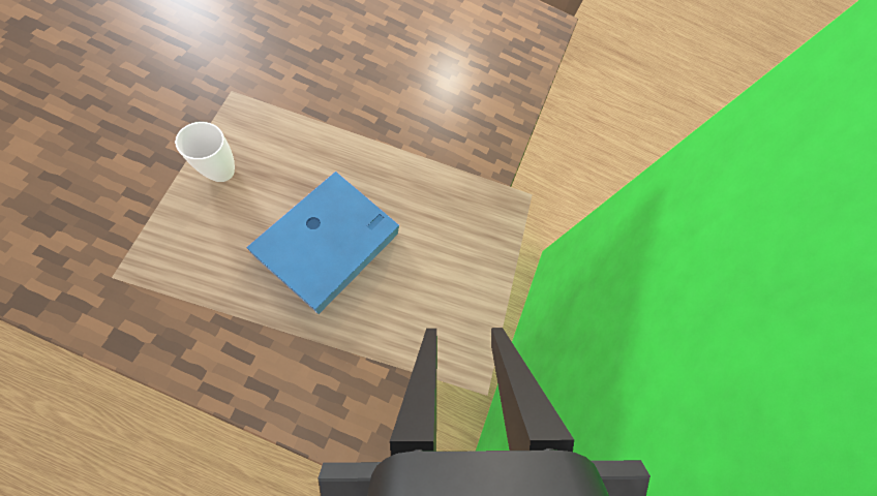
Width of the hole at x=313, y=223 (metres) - 0.016 meters
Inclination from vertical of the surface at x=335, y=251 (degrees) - 90°
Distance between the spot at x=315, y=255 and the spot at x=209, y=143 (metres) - 0.192 meters
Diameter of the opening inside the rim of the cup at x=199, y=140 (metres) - 0.046 meters
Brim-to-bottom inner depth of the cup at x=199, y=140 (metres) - 0.060 meters
